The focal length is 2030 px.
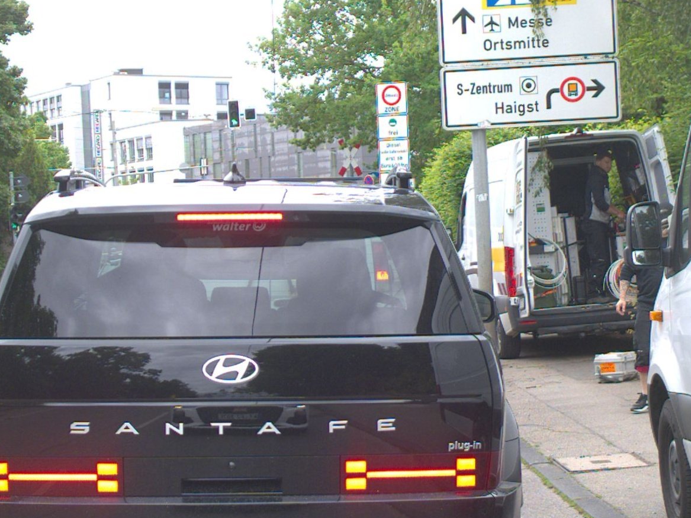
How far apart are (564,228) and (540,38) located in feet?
7.16

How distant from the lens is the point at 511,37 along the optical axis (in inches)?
904

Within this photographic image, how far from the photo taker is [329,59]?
6201 cm

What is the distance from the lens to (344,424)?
19.6 feet

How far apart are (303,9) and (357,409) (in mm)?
56815

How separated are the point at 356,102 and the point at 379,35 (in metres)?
4.31

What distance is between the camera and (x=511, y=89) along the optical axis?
23.0 meters

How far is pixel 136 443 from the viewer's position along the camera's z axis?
5.96m

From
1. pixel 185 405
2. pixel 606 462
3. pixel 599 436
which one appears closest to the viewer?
pixel 185 405

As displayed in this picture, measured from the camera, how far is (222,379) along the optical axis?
19.5 feet

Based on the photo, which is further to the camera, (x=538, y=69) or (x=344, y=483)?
(x=538, y=69)

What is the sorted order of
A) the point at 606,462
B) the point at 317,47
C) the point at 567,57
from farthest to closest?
the point at 317,47
the point at 567,57
the point at 606,462

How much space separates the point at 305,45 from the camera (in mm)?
62136

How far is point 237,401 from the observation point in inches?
235

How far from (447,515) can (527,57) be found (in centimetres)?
1725

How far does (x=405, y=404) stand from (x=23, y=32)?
5399 cm

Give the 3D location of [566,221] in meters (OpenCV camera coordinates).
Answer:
(2.54, -0.43, 23.36)

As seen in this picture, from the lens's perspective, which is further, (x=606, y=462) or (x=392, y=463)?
(x=606, y=462)

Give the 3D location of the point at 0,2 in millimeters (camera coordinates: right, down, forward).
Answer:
(-10119, -7497, 59392)

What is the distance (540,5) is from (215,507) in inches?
687

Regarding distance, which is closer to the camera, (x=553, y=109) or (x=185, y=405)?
(x=185, y=405)

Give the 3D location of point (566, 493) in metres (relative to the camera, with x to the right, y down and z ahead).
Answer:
(1.33, 1.40, 12.26)

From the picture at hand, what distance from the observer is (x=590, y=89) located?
22.8 m
